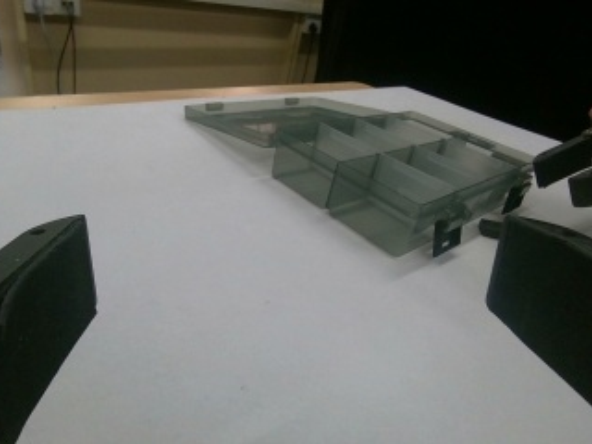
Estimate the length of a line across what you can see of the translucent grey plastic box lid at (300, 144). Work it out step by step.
Actual span ≈ 29.4 cm
Endpoints: (200, 106), (484, 213)
Span in pixels = √((484 − 200)² + (213 − 106)²) = 303 px
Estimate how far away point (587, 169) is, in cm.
25.9
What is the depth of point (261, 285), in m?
0.217
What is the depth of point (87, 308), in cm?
8.5
